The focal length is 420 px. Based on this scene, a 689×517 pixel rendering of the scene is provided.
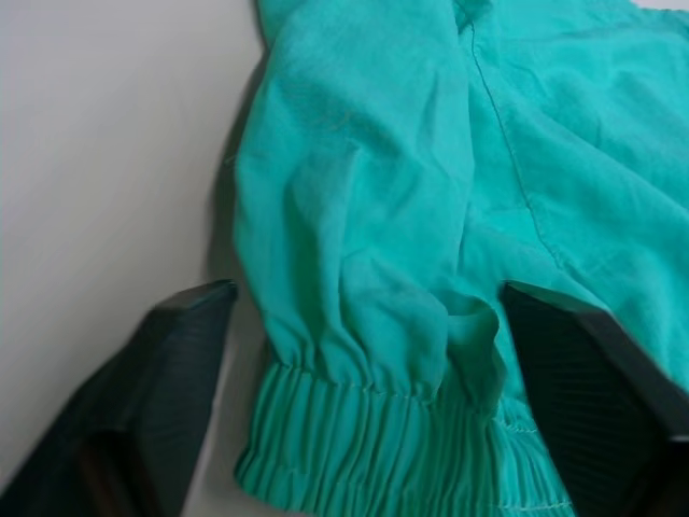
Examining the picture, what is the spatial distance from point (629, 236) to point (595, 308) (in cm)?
7.7

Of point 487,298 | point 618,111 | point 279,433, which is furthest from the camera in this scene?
point 618,111

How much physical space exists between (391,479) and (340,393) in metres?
0.019

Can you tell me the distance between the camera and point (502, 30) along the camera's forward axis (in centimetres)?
16.6

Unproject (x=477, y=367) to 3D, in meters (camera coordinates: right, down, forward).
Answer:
(0.030, 0.026, 0.095)

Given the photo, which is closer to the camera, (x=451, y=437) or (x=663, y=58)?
(x=451, y=437)

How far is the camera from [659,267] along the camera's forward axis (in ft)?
0.428

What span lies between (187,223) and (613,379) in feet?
0.316

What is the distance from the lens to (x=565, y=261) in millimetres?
128

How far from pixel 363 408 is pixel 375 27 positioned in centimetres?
11.0

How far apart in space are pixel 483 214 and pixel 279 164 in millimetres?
65

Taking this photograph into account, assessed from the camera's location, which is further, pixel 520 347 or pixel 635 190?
pixel 635 190

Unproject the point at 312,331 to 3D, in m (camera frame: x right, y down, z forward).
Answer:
(-0.007, 0.016, 0.088)

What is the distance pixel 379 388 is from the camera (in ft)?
0.288

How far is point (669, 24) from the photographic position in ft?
0.727

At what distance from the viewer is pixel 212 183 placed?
11.4cm

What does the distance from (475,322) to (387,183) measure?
0.040 metres

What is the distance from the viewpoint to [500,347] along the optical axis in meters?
0.100

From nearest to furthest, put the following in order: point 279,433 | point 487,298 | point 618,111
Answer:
point 279,433
point 487,298
point 618,111

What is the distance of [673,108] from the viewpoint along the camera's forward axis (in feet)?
0.587

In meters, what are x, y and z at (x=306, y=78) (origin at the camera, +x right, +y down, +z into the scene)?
(-0.011, -0.049, 0.116)

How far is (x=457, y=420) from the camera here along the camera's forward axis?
9.1 centimetres

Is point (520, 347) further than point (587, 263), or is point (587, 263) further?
point (587, 263)
